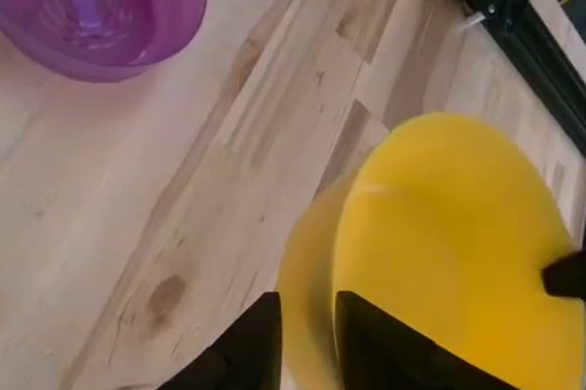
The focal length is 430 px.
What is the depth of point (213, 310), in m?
0.275
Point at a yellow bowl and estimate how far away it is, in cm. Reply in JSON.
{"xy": [432, 233], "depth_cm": 17.6}
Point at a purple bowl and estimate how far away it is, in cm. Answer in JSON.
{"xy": [97, 38], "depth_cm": 25.2}
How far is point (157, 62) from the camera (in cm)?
25.9
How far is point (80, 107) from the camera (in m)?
0.245
